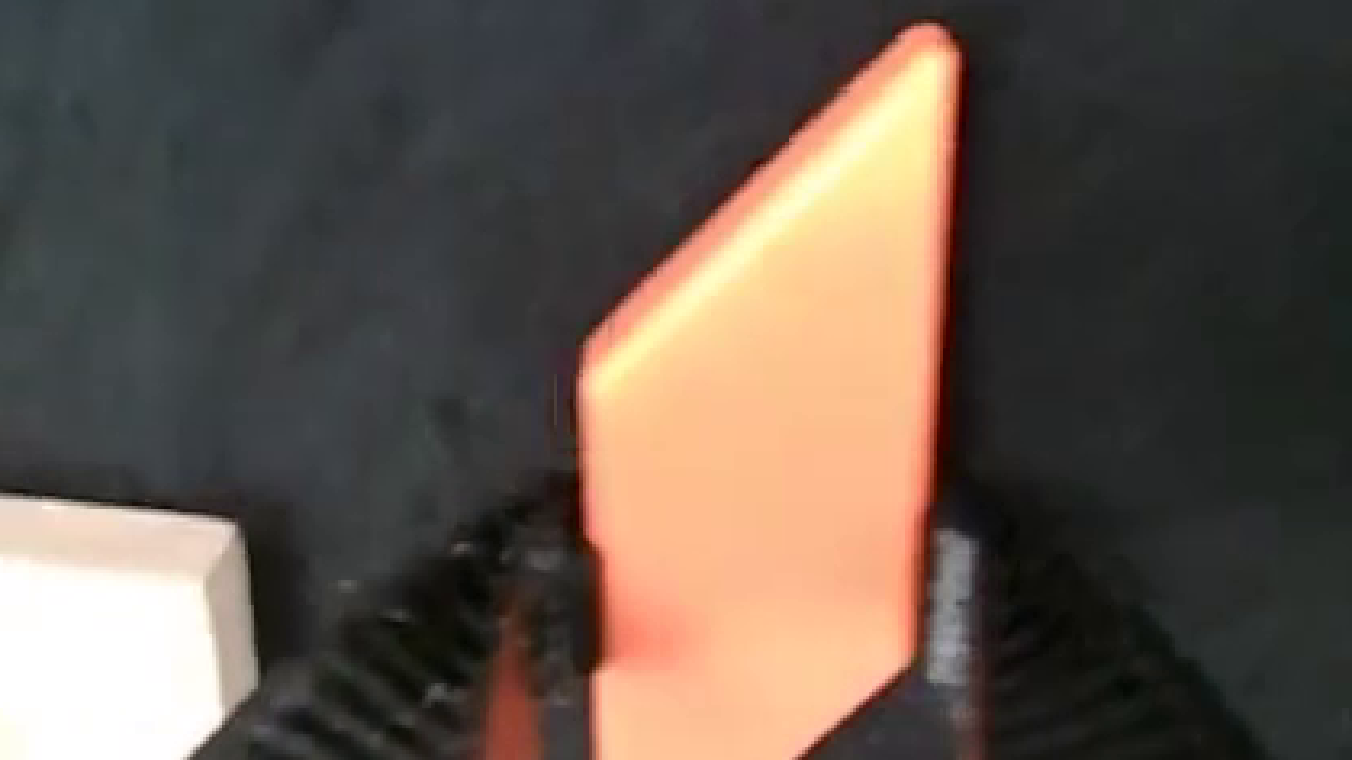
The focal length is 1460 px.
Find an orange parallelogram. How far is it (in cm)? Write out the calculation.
Pixel: (758, 394)
Edge pixels: (582, 449), (932, 472)
Span in the image = sqrt((932 - 582)**2 + (472 - 449)**2) = 351 px
True span ~ 2.8 cm
Distance from the camera = focal length * true span / span in the image = 1460 * 2.8 / 351 = 11.6 cm
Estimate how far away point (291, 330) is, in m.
0.120
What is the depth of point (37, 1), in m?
0.108
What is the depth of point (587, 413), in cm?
11.4
